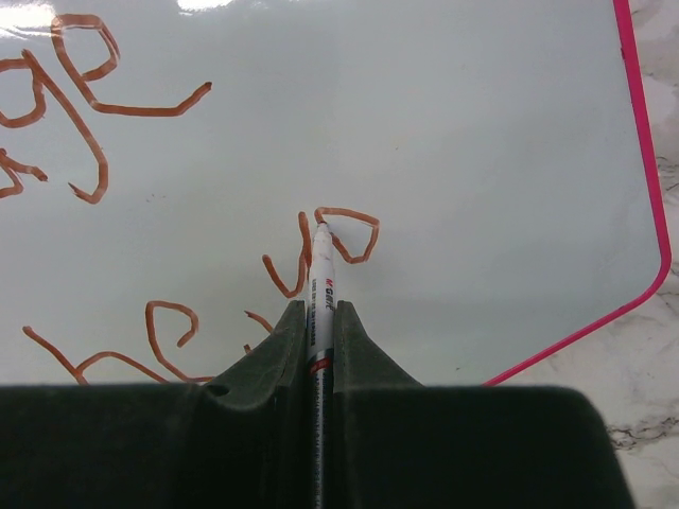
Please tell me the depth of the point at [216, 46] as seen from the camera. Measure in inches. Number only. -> 5.7
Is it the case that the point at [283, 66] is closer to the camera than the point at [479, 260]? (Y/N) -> Y
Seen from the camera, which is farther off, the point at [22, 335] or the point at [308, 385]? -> point at [22, 335]
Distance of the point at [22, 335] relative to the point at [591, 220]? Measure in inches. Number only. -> 10.6
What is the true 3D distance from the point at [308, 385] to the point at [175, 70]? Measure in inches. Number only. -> 4.9
